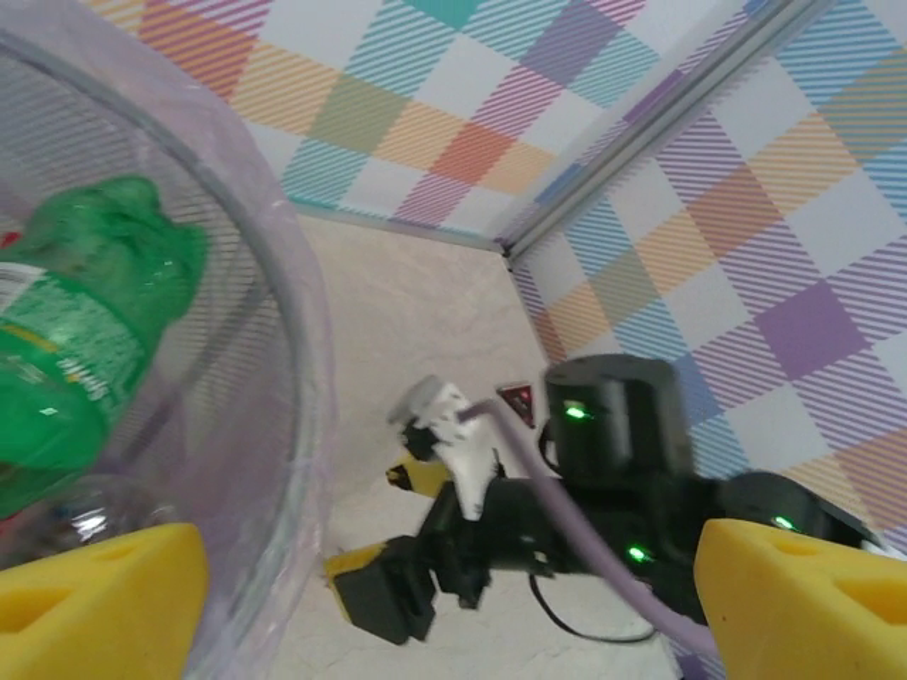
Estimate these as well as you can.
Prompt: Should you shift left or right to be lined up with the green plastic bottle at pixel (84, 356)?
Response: left

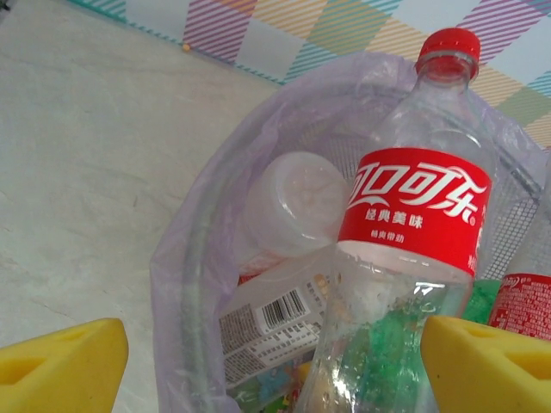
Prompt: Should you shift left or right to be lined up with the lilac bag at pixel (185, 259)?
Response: left

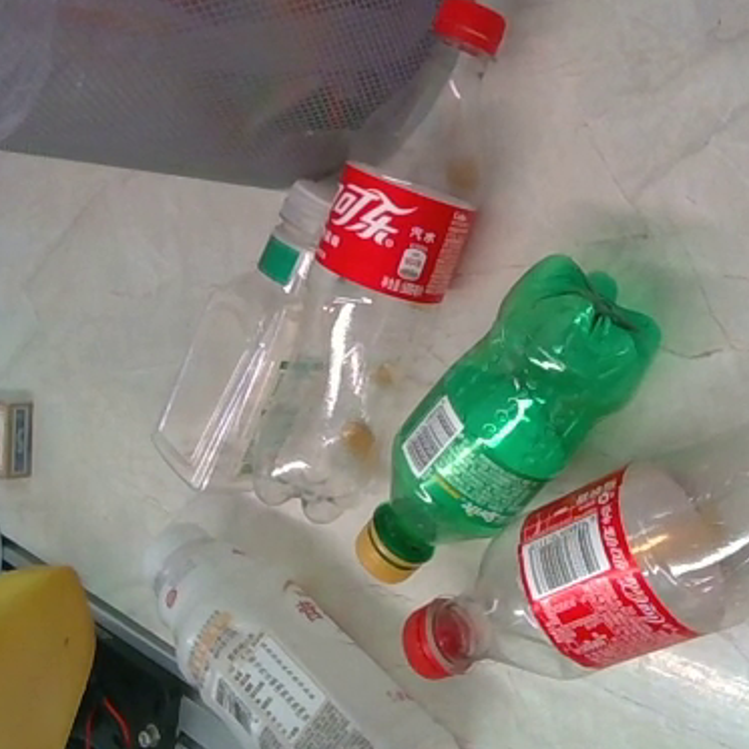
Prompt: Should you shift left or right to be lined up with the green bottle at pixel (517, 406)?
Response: right

